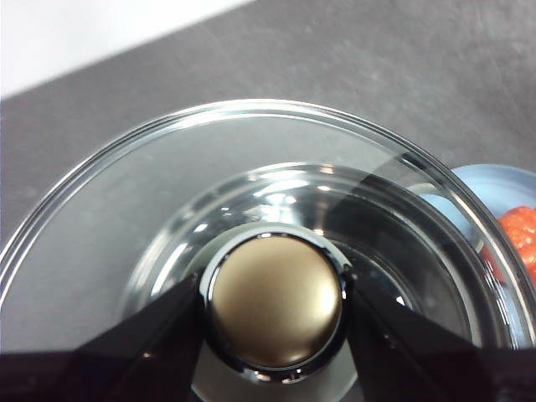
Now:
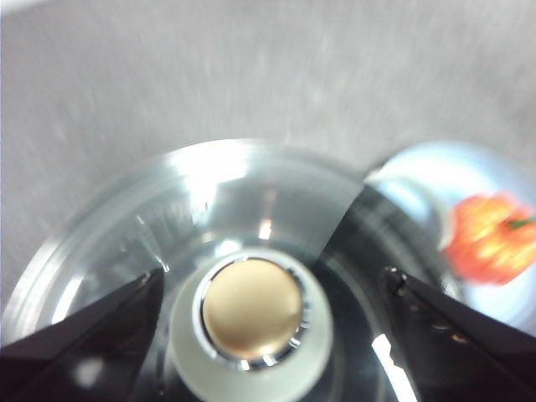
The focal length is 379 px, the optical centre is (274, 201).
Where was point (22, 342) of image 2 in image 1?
on the gripper
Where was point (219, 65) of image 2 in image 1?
[280, 97]
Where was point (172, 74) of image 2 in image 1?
hidden
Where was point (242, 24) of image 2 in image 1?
[300, 61]
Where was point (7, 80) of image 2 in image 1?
[106, 113]
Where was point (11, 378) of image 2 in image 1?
on the gripper
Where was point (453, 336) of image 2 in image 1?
on the gripper
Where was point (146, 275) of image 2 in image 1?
on the gripper
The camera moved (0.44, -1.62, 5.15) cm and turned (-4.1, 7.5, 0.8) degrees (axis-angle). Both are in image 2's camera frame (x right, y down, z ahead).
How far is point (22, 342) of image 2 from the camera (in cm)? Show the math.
Same point in image 1: it moves with the camera, so can't triangulate
Depth ≈ 8.3 cm
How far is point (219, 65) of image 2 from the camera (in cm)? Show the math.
Same point in image 1: (280, 97)
Lens distortion: small
Corrected for the turn = (280, 97) rotated by (4.1, -7.5, -0.8) degrees = (228, 67)
Parallax in x = 228 - 219 = 9 px, too small to triangulate
Depth ≈ 47.7 cm
